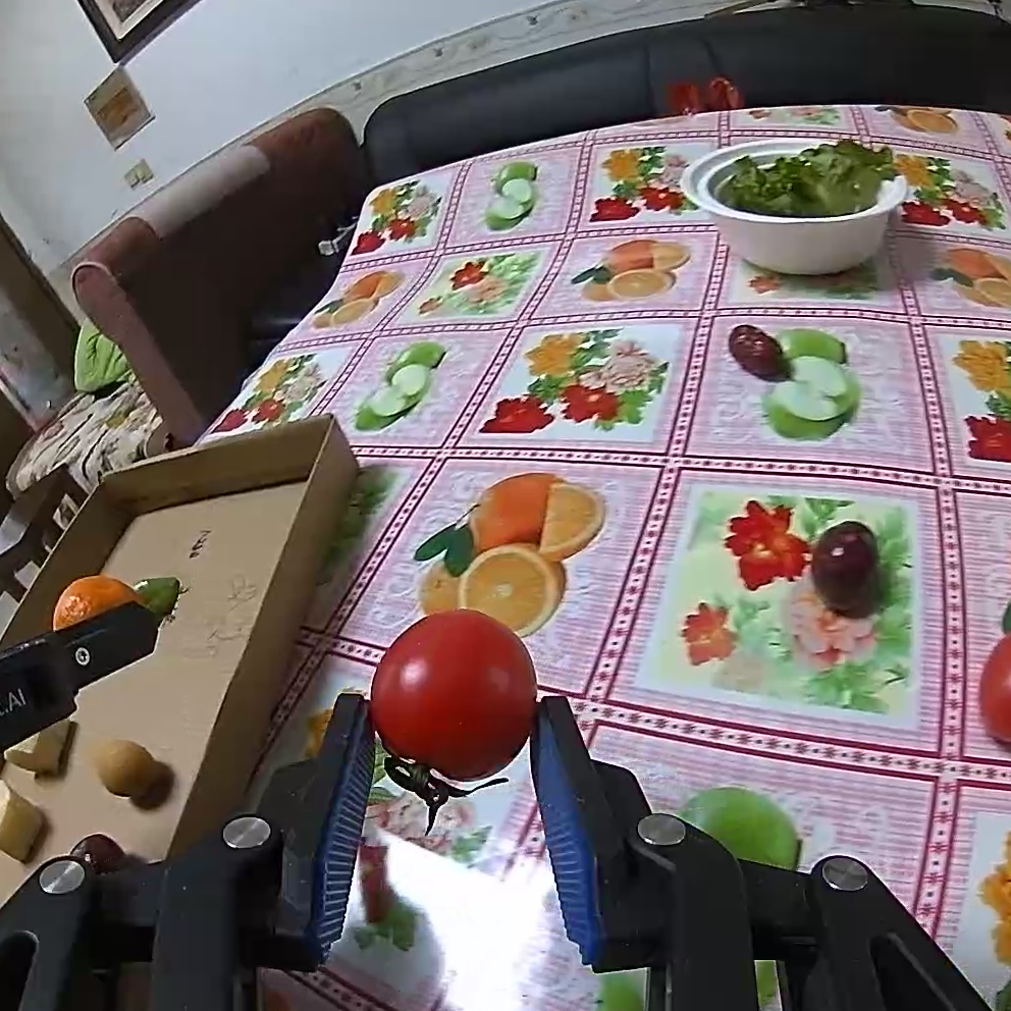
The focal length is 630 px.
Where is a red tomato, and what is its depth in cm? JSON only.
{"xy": [457, 689], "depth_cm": 10.6}
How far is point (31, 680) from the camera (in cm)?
11.7
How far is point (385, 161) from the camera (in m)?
1.451
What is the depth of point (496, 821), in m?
0.188
